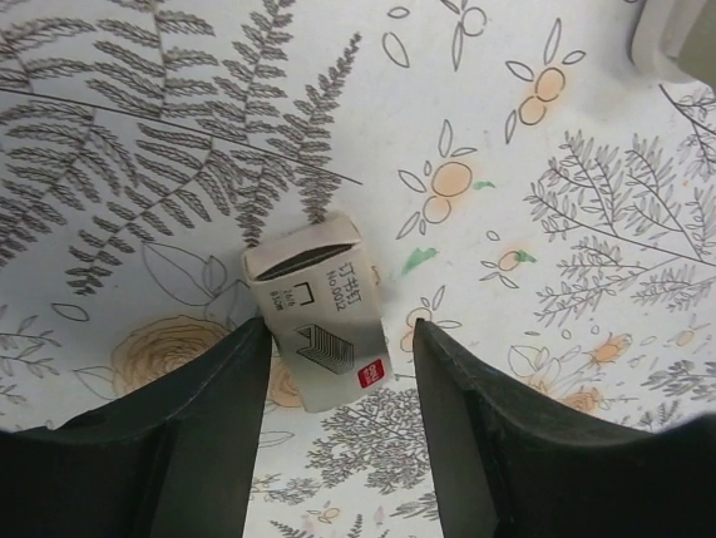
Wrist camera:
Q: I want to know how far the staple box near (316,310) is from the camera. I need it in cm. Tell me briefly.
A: Measured from the camera, the staple box near (316,310) is 13.5 centimetres away.
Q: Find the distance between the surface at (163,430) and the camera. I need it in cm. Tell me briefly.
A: The camera sees the surface at (163,430) at a depth of 6.6 centimetres.
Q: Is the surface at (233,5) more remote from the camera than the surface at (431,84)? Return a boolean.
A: false
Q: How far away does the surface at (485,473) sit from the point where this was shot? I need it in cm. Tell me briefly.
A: Looking through the camera, the surface at (485,473) is about 7.3 centimetres away.
